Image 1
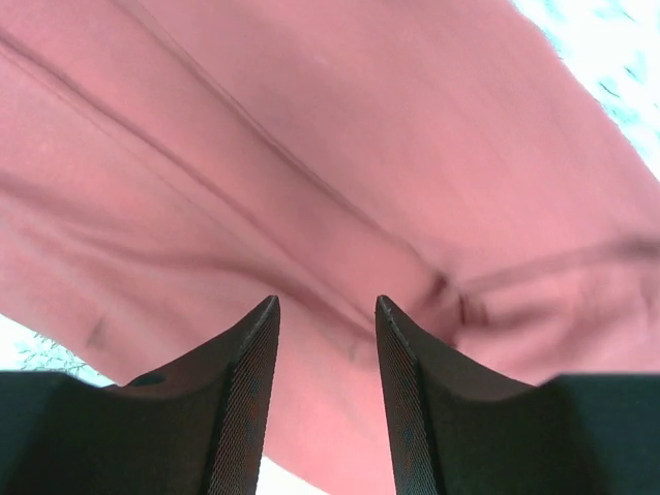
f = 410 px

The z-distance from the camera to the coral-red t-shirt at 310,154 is 183 mm.
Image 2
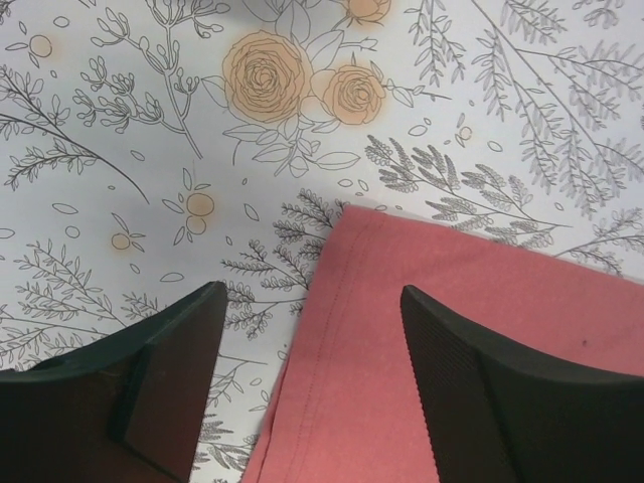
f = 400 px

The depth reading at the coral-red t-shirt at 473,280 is 204 mm.
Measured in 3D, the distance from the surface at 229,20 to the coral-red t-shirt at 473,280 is 170 mm.
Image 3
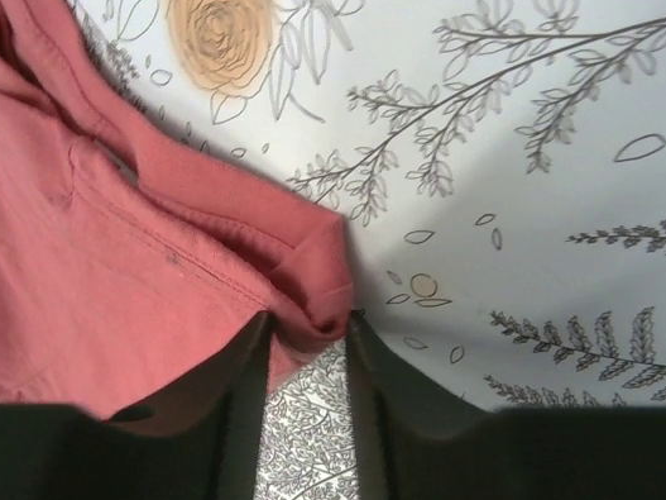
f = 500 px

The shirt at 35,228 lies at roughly 214 mm from the camera.
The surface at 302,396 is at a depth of 178 mm.
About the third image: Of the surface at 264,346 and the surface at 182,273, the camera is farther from the surface at 182,273.
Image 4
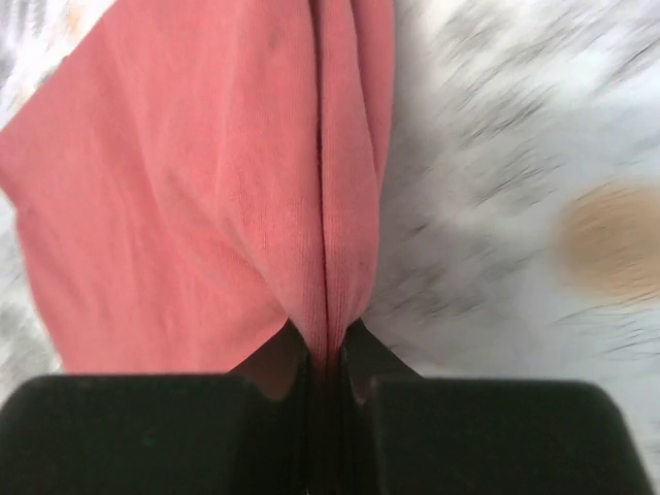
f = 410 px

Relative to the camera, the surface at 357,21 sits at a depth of 140 mm.
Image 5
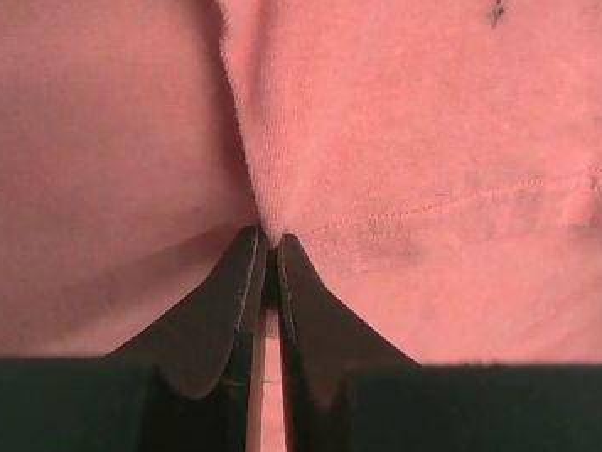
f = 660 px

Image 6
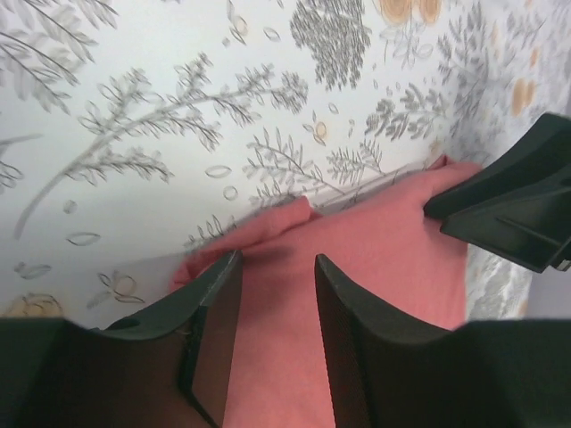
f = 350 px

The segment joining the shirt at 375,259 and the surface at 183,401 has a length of 160 mm.
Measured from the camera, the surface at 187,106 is 130 mm away.
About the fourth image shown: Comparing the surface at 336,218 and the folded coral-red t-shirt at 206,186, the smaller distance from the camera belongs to the surface at 336,218.
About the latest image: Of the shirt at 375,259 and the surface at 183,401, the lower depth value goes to the surface at 183,401.
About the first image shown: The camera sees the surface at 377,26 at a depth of 171 mm.
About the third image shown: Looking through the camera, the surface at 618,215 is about 103 mm away.
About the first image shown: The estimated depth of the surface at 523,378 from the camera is 239 mm.
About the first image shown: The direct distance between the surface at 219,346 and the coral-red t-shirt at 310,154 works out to 111 mm.
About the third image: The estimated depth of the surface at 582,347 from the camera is 117 mm.
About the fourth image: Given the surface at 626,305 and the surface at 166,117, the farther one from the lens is the surface at 166,117.
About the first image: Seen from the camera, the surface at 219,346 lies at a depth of 95 mm.
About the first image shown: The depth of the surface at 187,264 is 194 mm.
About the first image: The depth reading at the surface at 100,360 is 209 mm.
